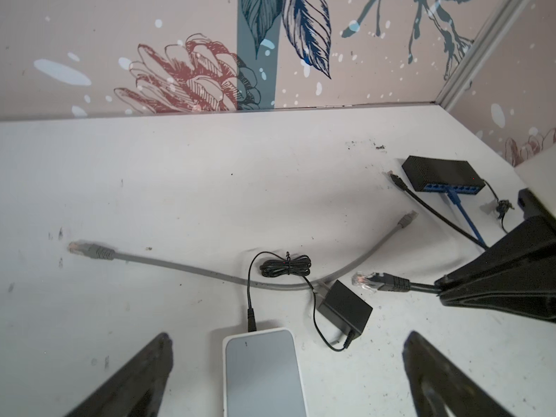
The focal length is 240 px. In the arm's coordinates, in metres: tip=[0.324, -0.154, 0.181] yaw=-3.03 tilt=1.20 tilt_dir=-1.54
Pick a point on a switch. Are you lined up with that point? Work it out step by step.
Switch: pixel (264, 378)
Going straight down, the gripper lands at: (251, 391)
Offset right in the picture ≈ 0.010 m
Offset up in the picture ≈ 0.009 m
Picture right, in the arm's axes = (cos(yaw), sin(yaw)) = (cos(-3.03), sin(-3.03)) = (-0.994, -0.111)
Picture up, in the arm's axes = (-sin(yaw), cos(yaw)) = (0.111, -0.994)
Move = offset right × picture right + offset up × picture up = 0.010 × (-0.994, -0.111) + 0.009 × (0.111, -0.994) = (-0.009, -0.010) m
Goal = tip + move = (0.324, -0.154) + (-0.009, -0.010) = (0.315, -0.164) m
Distance to move = √((-0.009)² + (-0.010)²) = 0.013 m
Lined up (within 0.02 m)? 0.013 < 0.02, so yes
